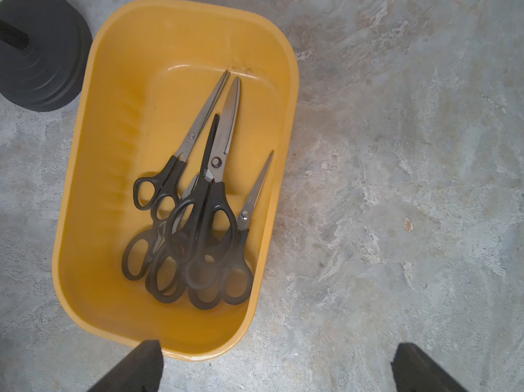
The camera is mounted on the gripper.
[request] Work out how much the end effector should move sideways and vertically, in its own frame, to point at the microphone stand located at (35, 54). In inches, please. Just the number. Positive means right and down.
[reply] (-9.7, -3.9)
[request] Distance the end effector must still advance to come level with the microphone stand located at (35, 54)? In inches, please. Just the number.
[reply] 9.2
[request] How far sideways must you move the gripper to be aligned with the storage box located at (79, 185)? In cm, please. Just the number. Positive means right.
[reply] -16.6
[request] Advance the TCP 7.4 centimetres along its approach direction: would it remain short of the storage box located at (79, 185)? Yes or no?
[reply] Yes
